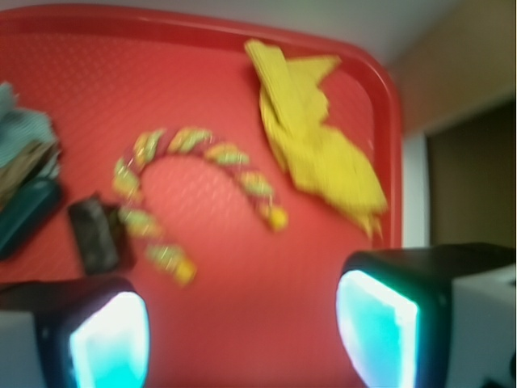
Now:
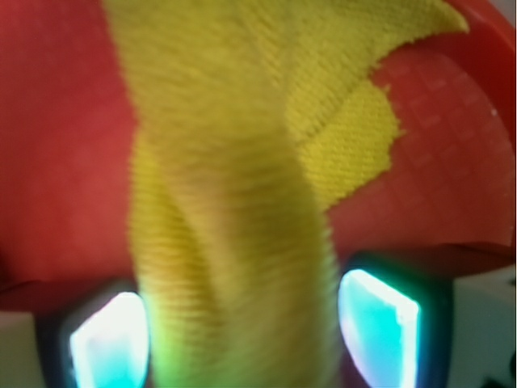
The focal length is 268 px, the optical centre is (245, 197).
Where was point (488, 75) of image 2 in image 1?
[357, 73]
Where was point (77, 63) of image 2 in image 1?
[213, 90]
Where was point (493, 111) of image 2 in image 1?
[361, 85]
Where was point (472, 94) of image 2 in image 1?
[352, 81]
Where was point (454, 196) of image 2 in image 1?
[352, 117]
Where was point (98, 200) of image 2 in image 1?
[235, 138]
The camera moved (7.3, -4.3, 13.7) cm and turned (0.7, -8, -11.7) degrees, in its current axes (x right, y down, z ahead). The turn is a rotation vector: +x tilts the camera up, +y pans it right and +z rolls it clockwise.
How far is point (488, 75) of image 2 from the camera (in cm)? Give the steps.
Match in image 1: (357, 73)
Lens distortion: too large to triangulate
Depth ≈ 7.1 cm
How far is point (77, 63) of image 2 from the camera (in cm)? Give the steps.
Match in image 1: (213, 90)
Lens distortion: too large to triangulate
Depth ≈ 7.7 cm
